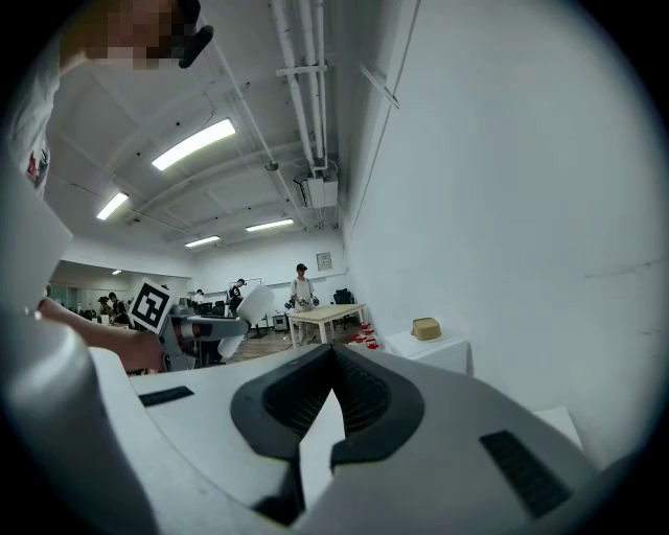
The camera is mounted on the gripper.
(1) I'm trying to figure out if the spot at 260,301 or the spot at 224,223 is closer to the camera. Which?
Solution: The spot at 260,301
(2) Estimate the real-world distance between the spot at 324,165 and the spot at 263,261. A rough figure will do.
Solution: Approximately 423 cm
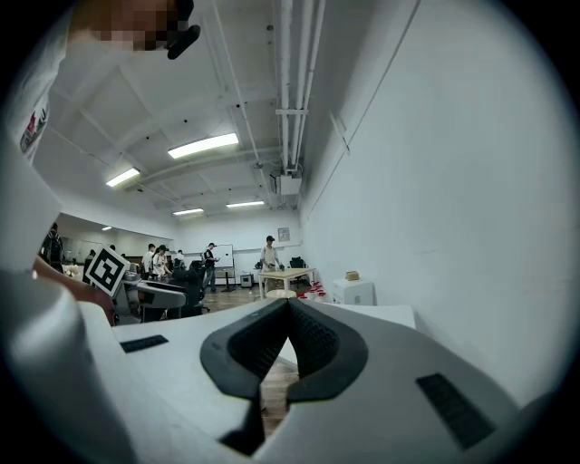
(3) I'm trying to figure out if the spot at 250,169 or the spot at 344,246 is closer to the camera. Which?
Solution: The spot at 344,246
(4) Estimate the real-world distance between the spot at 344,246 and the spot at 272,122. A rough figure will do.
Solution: Approximately 278 cm
